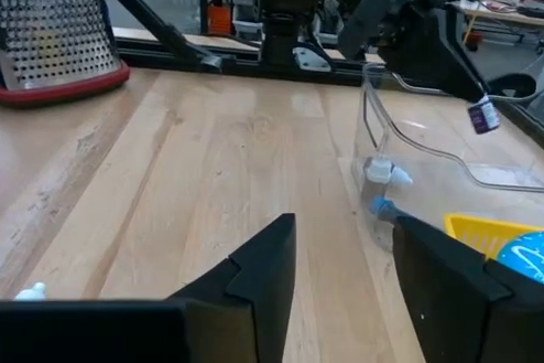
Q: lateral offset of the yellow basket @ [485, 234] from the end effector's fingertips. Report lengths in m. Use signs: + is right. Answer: 0.111
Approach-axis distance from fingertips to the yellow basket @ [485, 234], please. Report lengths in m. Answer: 0.118
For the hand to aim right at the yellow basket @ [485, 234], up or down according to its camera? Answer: down
